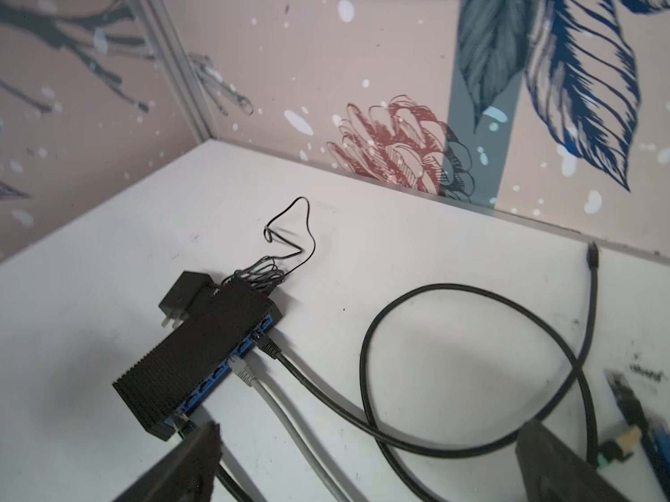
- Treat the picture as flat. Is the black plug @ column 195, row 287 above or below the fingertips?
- Above.
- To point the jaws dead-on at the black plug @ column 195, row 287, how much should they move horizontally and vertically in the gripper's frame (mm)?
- Left: 196 mm, then down: 89 mm.
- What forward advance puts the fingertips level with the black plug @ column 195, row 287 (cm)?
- 23.4 cm.
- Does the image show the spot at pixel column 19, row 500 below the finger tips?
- Yes.
